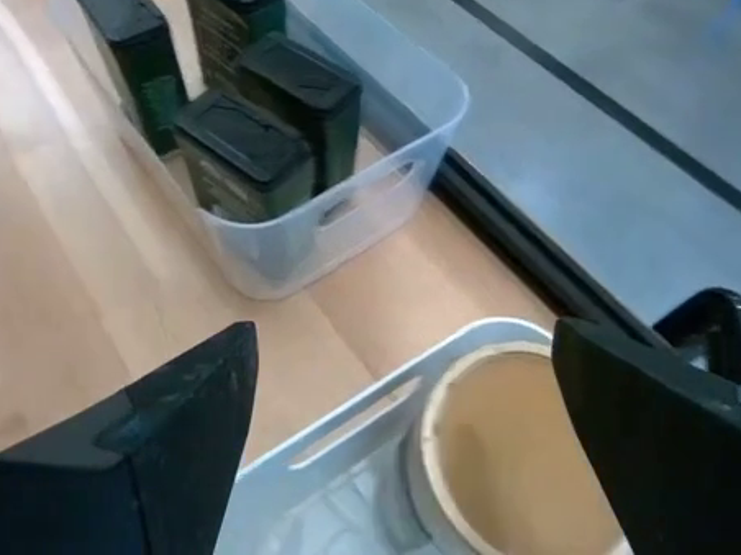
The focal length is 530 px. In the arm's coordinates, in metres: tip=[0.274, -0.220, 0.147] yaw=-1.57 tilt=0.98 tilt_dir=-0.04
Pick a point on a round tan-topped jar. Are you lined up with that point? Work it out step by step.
Round tan-topped jar: at (523, 441)
Where the gripper would land if lowered vertically: (353, 498)
Gap right in the picture ≈ 0.039 m
Gap up in the picture ≈ -0.005 m, after correcting for the viewing angle (in raw pixels, the point is above the landing spot)
Picture right, in the arm's axes = (cos(yaw), sin(yaw)) = (cos(-1.57), sin(-1.57)) = (0.001, -1.000)
Picture up, in the arm's axes = (-sin(yaw), cos(yaw)) = (1.000, 0.001)
Move = gap right × picture right + gap up × picture up = 0.039 × (0.001, -1.000) + (-0.005) × (1.000, 0.001) = (-0.005, -0.039) m
Target = tip + move = (0.274, -0.220) + (-0.005, -0.039) = (0.269, -0.259) m
Distance to move = √((-0.005)² + (-0.039)²) = 0.039 m
Lined up (within 0.02 m)? 0.039 ≥ 0.02, so no
